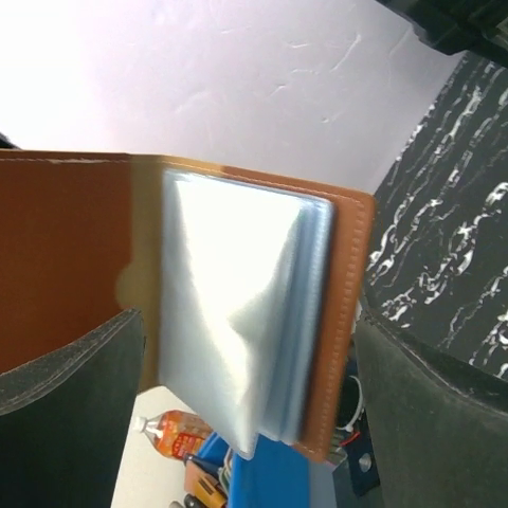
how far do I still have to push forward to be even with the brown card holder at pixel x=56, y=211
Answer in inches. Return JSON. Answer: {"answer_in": 1.4}
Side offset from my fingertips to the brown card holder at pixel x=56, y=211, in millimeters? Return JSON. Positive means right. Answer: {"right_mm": -67}
